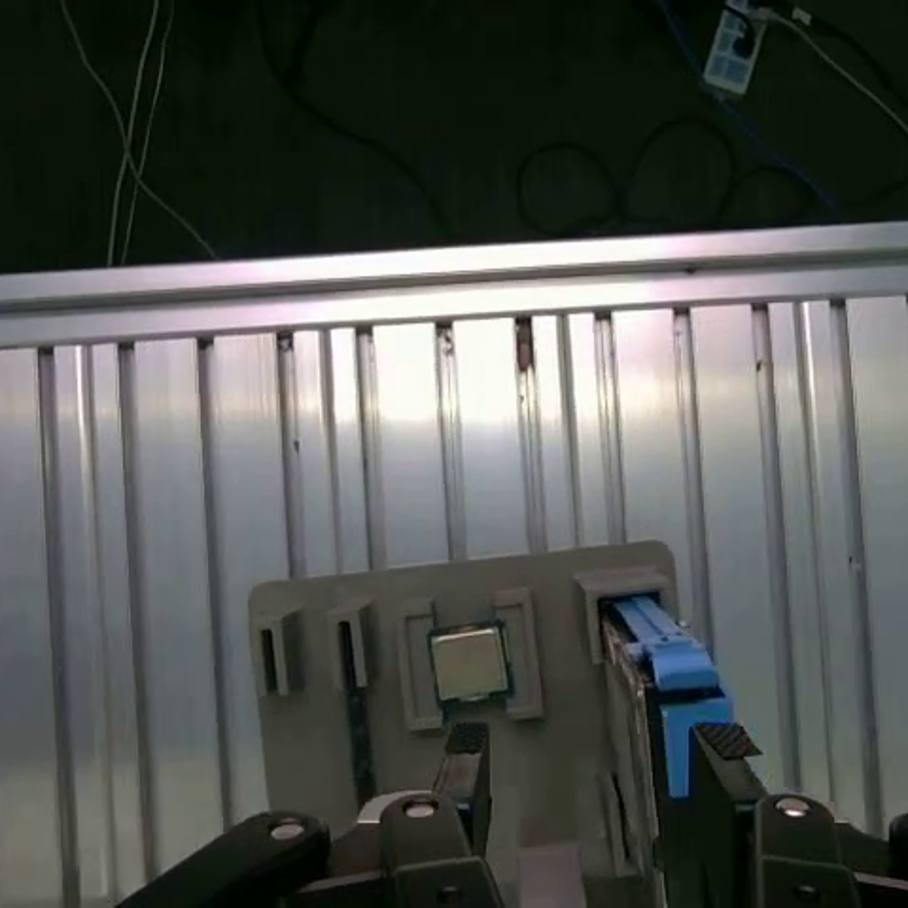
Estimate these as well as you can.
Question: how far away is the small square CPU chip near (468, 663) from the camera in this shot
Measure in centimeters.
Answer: 35.0 centimeters

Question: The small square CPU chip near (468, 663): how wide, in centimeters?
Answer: 3.4 centimeters

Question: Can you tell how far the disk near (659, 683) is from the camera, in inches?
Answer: 8.2 inches

